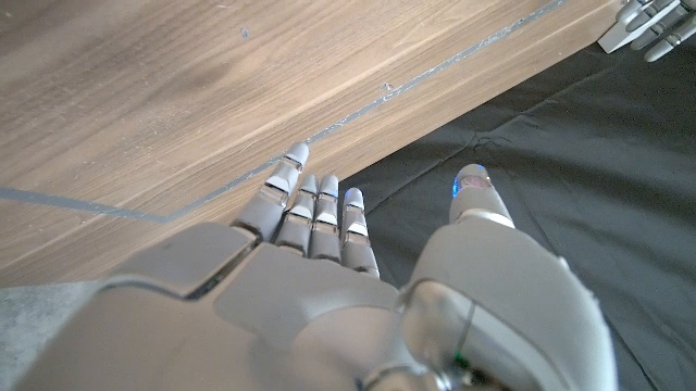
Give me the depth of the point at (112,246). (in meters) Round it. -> 0.39 m
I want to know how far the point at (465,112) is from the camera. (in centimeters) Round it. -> 65 cm
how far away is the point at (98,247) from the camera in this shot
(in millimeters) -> 375 mm
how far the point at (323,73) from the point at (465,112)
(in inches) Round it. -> 20 in
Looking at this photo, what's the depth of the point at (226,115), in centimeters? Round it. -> 28 cm
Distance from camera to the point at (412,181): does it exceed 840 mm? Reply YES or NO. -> NO
